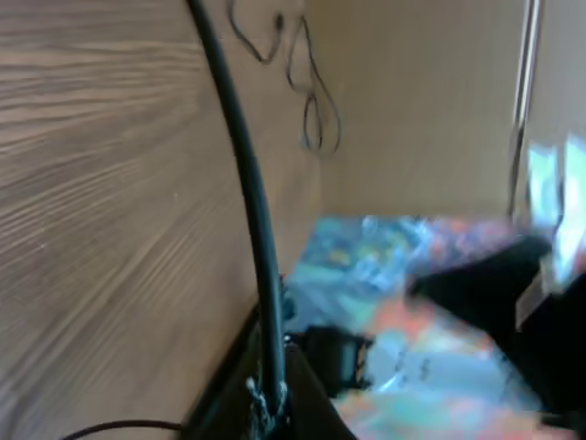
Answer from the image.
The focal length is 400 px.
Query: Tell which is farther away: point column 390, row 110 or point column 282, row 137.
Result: point column 390, row 110
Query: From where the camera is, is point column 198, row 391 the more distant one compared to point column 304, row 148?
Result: no
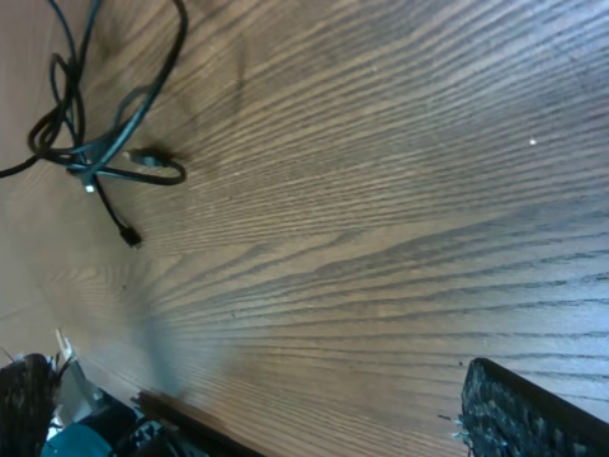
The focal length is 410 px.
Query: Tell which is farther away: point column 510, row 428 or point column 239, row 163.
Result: point column 239, row 163
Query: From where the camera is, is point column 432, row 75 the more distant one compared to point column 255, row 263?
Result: no
